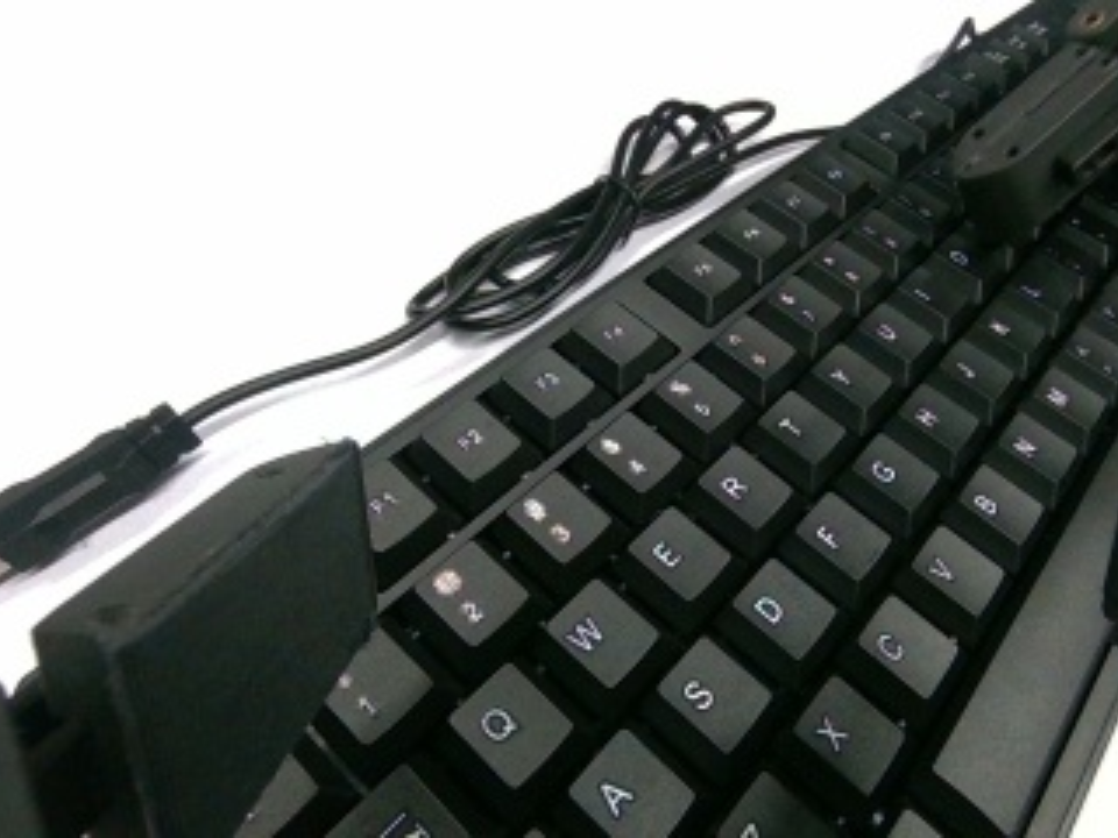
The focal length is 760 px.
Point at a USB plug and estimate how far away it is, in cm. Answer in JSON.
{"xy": [50, 508], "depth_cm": 12.9}
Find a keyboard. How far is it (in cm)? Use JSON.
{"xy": [745, 515], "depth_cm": 13.4}
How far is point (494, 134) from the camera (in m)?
0.230
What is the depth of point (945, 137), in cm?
22.8
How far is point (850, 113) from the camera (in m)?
0.263
